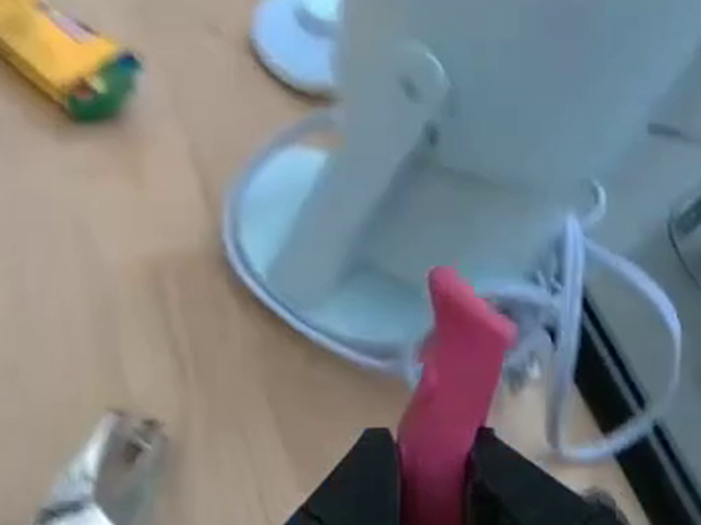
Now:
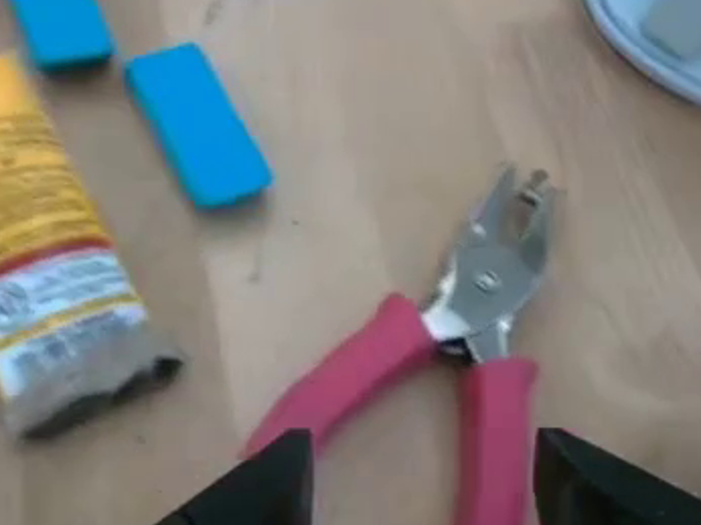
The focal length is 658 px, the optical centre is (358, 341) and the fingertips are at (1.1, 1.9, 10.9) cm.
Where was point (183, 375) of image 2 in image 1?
out of view
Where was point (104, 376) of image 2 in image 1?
out of view
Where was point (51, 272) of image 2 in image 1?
out of view
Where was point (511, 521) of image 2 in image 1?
out of view
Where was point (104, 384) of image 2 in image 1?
out of view
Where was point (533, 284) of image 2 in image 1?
out of view
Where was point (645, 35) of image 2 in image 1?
[271, 282]
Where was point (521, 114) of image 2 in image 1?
[149, 348]
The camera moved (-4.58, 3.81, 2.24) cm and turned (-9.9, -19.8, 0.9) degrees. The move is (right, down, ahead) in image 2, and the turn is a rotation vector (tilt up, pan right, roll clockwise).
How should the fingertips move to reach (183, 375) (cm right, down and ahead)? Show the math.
In image 1: out of view, so can't triangulate
Depth ≈ 16.3 cm
Right of the camera = (x - centre x) * depth / focal length = (183 - 358) * 16.3 / 658 = -4.3 cm
Down from the camera = (y - centre y) * depth / focal length = (375 - 341) * 16.3 / 658 = 0.8 cm
From the fingertips = (right, down, depth) - fingertips = (-4.3, 0.8, 16.3) - (1.1, 1.9, 10.9) = (-5.4, -1.1, 5.4) cm
Is that point where the fingertips would close? no
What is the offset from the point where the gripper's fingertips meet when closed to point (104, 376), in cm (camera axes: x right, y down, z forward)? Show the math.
In image 1: out of view, so can't triangulate
Depth ≈ 15.1 cm
Right of the camera = (x - centre x) * depth / focal length = (104 - 358) * 15.1 / 658 = -5.8 cm
Down from the camera = (y - centre y) * depth / focal length = (376 - 341) * 15.1 / 658 = 0.8 cm
From the fingertips = (right, down, depth) - fingertips = (-5.8, 0.8, 15.1) - (1.1, 1.9, 10.9) = (-6.9, -1.1, 4.2) cm
Is that point where the fingertips would close? no
